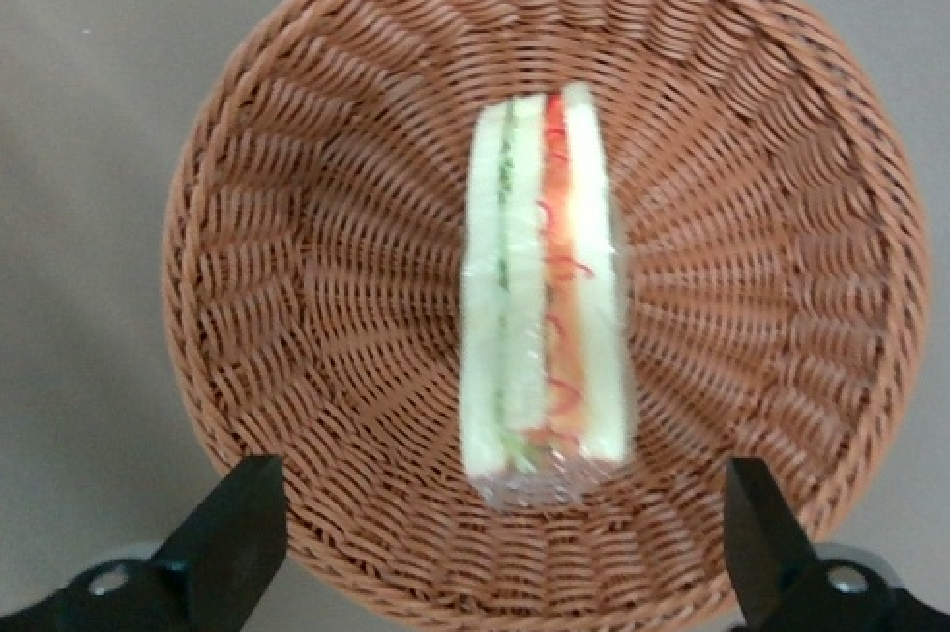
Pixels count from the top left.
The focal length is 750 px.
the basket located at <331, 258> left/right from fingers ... 9 centimetres to the left
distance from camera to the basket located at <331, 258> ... 33 centimetres
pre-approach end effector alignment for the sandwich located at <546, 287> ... 1 centimetre to the right and 2 centimetres up
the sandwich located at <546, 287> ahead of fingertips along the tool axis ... 8 centimetres
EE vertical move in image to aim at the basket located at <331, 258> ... Up
